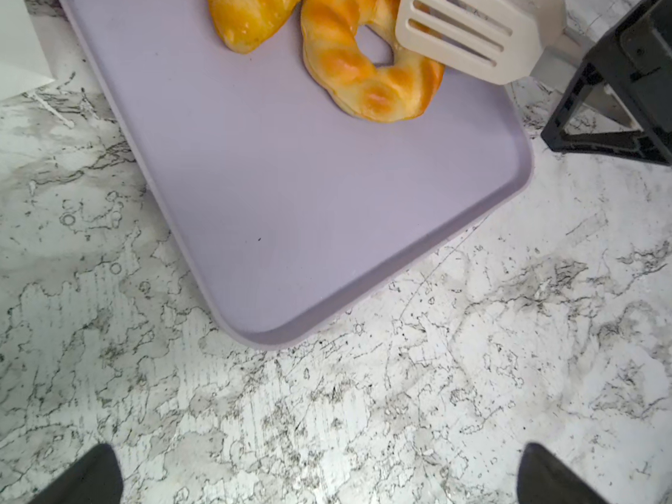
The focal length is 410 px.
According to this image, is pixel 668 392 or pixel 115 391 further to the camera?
pixel 668 392

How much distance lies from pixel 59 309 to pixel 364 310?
16.0 cm

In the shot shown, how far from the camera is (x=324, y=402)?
22.9 centimetres

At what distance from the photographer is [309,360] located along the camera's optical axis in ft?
0.75

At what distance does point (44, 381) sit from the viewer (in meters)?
0.18

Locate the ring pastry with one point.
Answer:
(365, 44)

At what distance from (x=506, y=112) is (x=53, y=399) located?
0.34 meters

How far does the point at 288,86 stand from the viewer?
0.823 ft

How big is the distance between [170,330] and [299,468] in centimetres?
9.5

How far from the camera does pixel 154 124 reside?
0.21 m

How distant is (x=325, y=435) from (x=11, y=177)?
0.650 feet

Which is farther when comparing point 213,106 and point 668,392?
point 668,392

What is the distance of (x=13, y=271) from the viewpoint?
0.580 ft

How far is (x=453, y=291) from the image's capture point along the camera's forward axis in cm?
28.1

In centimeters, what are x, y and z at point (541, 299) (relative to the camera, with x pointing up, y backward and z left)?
(-3.2, -31.4, -15.2)

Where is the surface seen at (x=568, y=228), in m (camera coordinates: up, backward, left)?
(0.019, -0.342, -0.188)

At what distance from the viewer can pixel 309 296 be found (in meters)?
0.23

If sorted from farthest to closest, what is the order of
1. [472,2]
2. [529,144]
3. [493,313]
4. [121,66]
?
[529,144] → [493,313] → [472,2] → [121,66]
